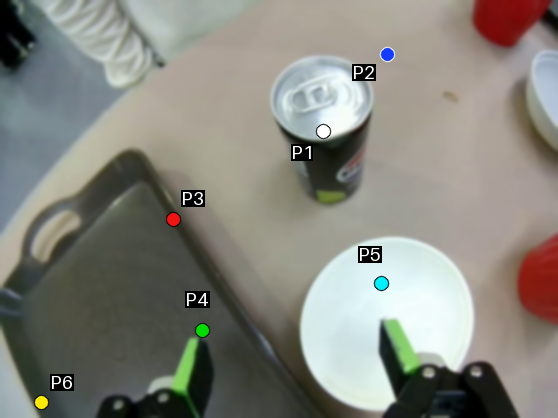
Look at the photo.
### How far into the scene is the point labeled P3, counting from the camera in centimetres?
26.6 cm

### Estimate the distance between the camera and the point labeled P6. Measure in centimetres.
23.7 cm

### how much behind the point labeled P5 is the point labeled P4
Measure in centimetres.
5.2 cm

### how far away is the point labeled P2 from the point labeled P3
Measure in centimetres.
25.5 cm

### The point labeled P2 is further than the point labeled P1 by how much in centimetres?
12.5 cm

